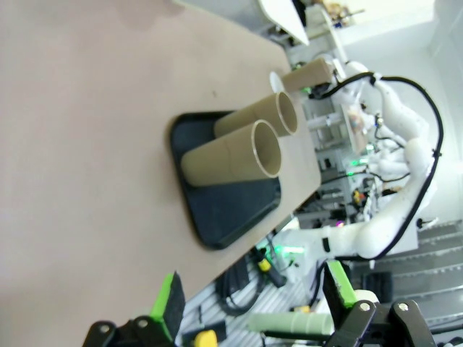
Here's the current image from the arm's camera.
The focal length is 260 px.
gripper opening for the cup seen at (247, 155) - 7 cm
the black tray seen at (224, 210) → the cup seen at (247, 155) length - 20 cm
the cup seen at (247, 155) real-world length - 17 cm
further back: the cup seen at (247, 155) or the black tray - the black tray
